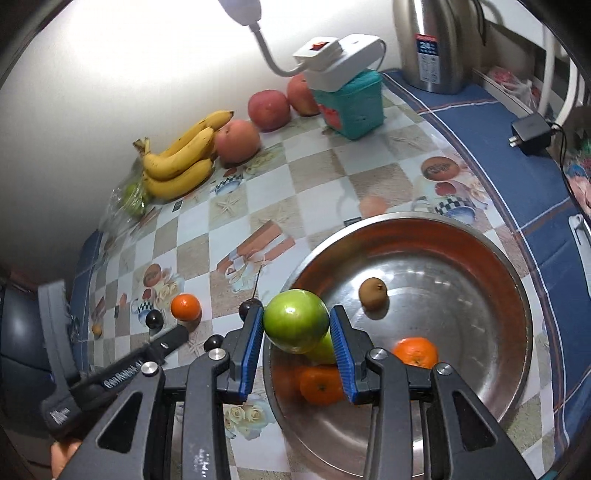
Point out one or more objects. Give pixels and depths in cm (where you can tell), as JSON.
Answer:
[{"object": "brown kiwi", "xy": [373, 294], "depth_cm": 17.6}, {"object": "green apple", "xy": [296, 319], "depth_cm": 10.5}, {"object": "steel kettle", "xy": [432, 44]}, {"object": "charger", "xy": [532, 133]}, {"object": "steel bowl", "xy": [491, 259]}, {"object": "teal box", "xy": [351, 107], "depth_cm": 23.1}]

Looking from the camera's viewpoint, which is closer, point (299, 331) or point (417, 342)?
point (299, 331)

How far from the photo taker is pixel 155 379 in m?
0.057

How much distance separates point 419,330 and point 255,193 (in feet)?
0.841

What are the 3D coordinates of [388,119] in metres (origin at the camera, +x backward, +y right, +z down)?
(-0.275, 0.141, -0.201)

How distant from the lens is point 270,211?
277 mm

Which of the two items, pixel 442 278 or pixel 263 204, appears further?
pixel 263 204

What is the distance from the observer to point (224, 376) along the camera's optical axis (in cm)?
6.8

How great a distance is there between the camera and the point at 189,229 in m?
0.323

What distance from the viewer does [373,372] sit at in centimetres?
7.0

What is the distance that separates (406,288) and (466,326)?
71 millimetres

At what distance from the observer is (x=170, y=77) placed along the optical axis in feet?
0.950

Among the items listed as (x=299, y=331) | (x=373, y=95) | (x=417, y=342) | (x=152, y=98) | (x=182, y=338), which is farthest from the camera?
(x=152, y=98)

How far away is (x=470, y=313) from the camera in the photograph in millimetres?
153

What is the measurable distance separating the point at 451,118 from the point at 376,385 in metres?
0.372

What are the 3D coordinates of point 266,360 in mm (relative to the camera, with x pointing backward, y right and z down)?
(-175, -23, 90)

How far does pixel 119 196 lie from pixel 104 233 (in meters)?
0.140

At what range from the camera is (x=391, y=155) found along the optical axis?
9.76 inches
